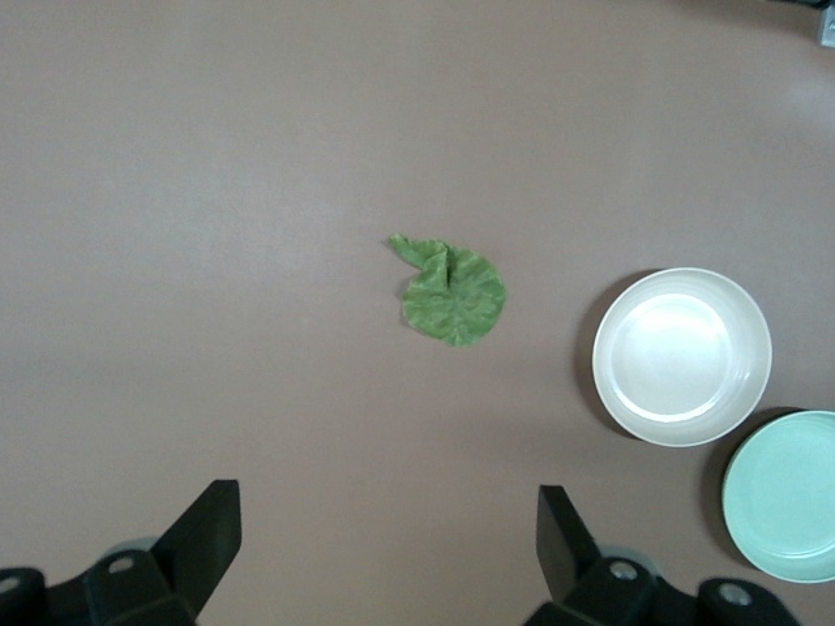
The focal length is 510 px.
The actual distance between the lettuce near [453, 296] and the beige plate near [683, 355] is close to 268 millimetres.
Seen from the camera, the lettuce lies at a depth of 558 millimetres.
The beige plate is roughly 201 millimetres across.
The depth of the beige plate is 568 millimetres.
